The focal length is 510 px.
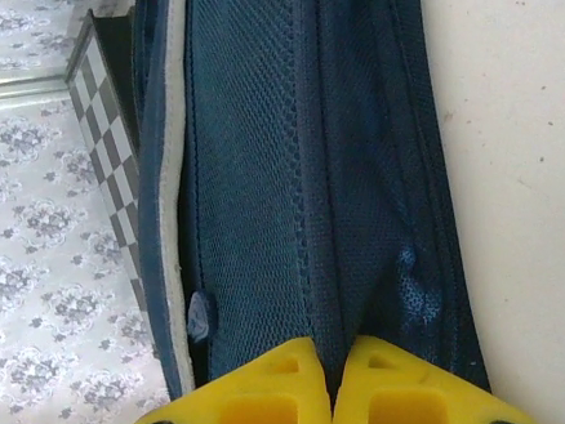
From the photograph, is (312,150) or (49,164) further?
(49,164)

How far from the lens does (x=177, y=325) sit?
0.148 metres

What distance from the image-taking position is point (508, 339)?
84 millimetres

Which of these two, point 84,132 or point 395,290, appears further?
point 84,132

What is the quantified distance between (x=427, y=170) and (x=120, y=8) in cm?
55.3

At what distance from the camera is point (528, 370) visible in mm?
82

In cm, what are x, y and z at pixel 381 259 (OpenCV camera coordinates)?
(1.8, 0.9, 9.3)

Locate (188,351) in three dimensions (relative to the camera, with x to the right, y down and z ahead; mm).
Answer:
(-25, 38, 145)

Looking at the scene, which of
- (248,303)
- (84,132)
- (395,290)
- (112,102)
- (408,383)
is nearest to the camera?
(408,383)

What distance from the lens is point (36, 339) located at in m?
0.651

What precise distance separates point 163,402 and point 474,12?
0.710m

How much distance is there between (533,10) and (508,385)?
0.206 ft

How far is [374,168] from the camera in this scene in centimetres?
9.5

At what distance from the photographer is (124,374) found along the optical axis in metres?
0.689

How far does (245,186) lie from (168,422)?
5.7 cm

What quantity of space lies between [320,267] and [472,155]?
0.034 m

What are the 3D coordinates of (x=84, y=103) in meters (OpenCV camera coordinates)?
(-0.223, -0.123, 0.581)

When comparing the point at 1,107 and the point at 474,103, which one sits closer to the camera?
the point at 474,103

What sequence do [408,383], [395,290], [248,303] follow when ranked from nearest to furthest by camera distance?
[408,383] < [395,290] < [248,303]

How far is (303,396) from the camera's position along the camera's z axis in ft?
0.235

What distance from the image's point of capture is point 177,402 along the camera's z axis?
0.240 ft

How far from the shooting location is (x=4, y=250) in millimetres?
649

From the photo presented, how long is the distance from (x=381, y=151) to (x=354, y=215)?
0.015m
